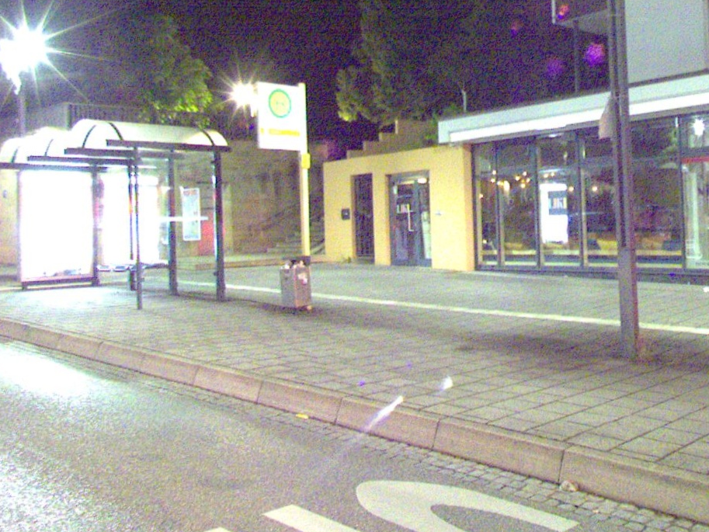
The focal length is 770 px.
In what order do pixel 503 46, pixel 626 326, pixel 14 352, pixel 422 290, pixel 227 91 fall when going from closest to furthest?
1. pixel 626 326
2. pixel 14 352
3. pixel 422 290
4. pixel 503 46
5. pixel 227 91

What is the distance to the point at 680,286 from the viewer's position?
1238cm

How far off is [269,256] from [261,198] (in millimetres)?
2268

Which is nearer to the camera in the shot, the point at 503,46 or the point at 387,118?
the point at 503,46

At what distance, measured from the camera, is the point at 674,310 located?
997cm

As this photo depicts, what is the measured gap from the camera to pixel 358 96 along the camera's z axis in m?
34.3

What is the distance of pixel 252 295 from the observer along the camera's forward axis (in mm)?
14095

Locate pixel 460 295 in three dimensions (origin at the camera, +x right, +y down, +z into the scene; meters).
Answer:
(1.77, 0.48, 12.73)

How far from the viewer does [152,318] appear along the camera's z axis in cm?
1100

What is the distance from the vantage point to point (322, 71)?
214 feet

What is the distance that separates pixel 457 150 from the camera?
16.7 metres

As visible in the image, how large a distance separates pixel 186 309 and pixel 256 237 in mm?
12596

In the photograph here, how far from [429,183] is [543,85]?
4.36 meters

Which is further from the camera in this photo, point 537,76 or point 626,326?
point 537,76

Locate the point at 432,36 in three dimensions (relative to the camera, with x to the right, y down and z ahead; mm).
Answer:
(3176, -9077, 30826)

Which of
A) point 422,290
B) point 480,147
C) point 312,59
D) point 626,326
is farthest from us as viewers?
point 312,59

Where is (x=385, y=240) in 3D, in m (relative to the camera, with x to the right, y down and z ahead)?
(0.80, -0.61, 18.99)

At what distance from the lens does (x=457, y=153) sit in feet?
54.9

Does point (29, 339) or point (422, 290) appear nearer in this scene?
point (29, 339)

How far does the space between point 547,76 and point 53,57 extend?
3263 cm

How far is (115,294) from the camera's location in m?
14.7

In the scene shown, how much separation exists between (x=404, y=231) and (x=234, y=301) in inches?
284

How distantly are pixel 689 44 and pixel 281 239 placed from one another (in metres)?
13.8
